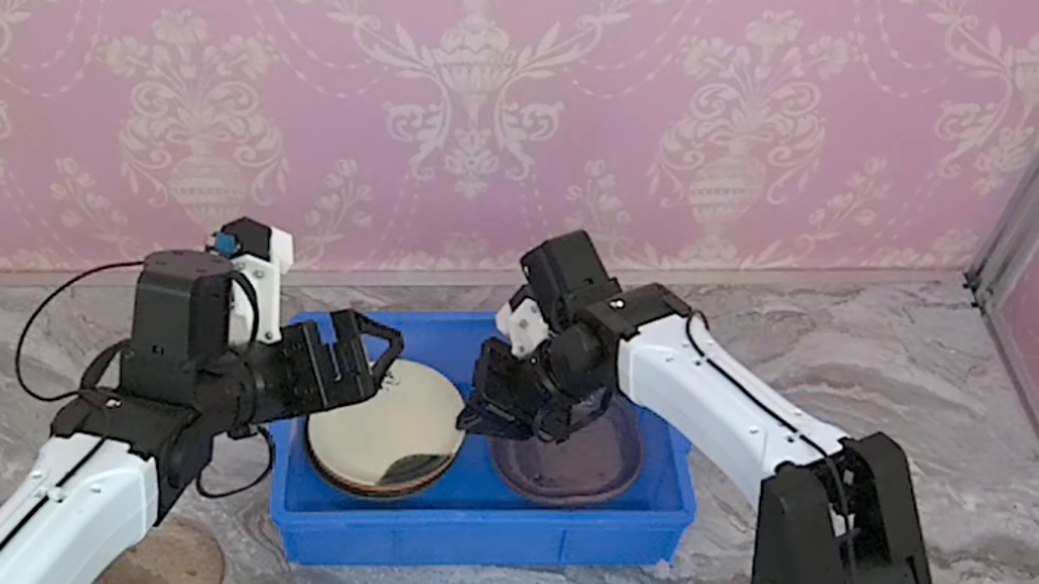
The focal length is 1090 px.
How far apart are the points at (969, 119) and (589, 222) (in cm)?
39.4
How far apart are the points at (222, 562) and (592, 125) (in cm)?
56.7
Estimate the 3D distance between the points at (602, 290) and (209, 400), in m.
0.344
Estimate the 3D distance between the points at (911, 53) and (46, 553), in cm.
92.6
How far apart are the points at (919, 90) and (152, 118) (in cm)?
76.8
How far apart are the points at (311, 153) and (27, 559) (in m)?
0.698
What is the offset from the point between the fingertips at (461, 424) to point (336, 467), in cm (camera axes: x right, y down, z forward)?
-11.9, 3.9, -2.3
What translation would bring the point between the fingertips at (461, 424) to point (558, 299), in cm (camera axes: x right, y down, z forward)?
7.0, -10.7, -16.8
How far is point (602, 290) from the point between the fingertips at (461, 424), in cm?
22.6
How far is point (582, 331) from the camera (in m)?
0.826
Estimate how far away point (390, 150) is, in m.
1.140
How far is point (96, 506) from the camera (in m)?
0.579
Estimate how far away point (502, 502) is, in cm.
104.1
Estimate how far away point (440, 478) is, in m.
1.030
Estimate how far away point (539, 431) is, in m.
0.945
